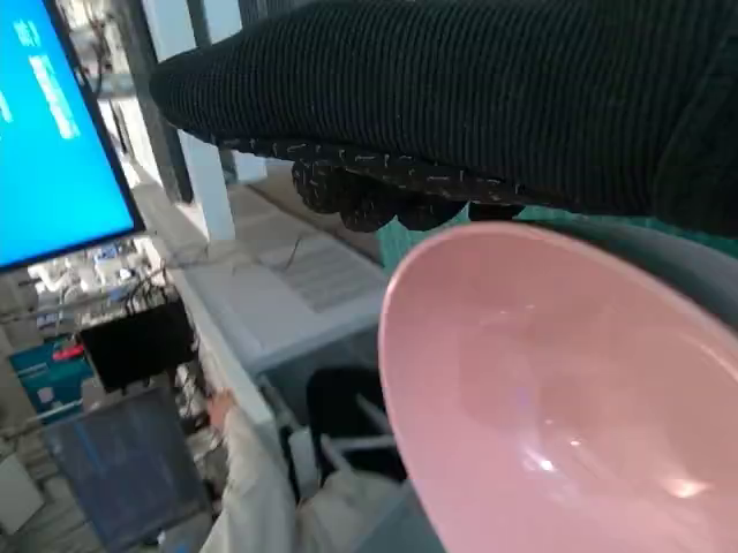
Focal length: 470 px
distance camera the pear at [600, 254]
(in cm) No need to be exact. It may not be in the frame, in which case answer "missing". missing
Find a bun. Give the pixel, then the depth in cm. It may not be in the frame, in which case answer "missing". missing
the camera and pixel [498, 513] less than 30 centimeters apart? Yep.
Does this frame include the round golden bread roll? Nope.
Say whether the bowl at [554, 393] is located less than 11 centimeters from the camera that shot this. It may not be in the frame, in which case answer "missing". Nope.
